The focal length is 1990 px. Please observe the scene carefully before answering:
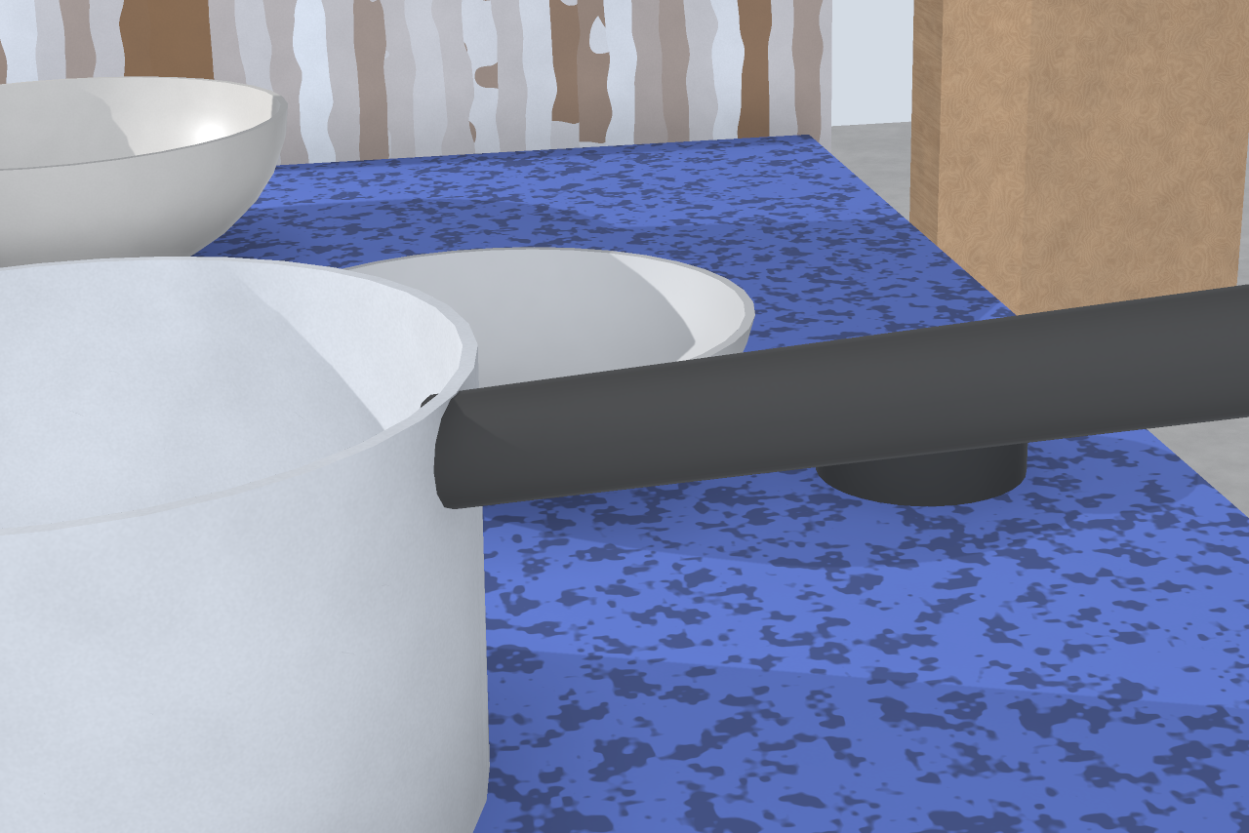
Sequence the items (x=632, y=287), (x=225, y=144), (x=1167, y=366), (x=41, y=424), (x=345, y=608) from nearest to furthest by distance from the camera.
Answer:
1. (x=1167, y=366)
2. (x=345, y=608)
3. (x=41, y=424)
4. (x=632, y=287)
5. (x=225, y=144)

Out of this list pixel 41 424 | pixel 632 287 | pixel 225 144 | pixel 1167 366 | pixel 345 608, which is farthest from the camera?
pixel 225 144

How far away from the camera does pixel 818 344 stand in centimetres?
34.9

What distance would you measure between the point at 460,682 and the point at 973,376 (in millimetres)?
120

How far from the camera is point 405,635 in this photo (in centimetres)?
36.2

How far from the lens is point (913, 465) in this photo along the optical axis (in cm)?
55.4

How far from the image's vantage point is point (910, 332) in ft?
1.130

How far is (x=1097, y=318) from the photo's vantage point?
0.331 metres

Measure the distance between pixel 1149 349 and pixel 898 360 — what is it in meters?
0.042

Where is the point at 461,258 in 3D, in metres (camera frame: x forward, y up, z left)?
(0.670, 0.053, 0.055)

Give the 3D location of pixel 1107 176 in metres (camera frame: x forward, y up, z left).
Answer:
(2.834, 0.343, -0.688)

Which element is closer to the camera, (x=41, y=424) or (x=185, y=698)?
(x=185, y=698)

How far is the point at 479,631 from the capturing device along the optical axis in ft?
1.311

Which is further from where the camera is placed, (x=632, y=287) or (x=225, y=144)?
(x=225, y=144)

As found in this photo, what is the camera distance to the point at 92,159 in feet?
2.939

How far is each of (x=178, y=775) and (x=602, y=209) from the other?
0.588 metres

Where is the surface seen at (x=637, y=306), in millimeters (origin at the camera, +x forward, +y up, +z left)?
(656, 36, -4)

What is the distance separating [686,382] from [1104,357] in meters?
0.072

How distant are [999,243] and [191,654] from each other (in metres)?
2.605

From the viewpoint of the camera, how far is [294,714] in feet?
1.128

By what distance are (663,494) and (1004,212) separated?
234.0 cm

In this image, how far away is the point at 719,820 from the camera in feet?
1.327

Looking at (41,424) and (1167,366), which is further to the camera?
(41,424)
